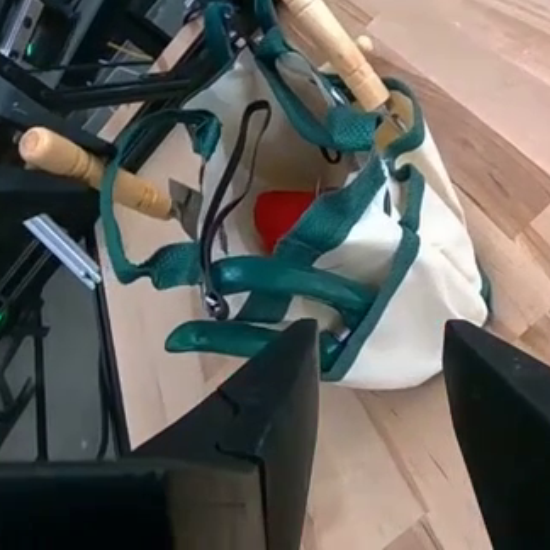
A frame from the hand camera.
Q1. To get the wooden handle near (50,151) closer to the gripper, should someone slide it left or right in the camera image?
A1. Right

Q2. To push the bag near (370,270) off the farther of the photo's left and right edges, which side of it do I poke, right or left?
A2. Right

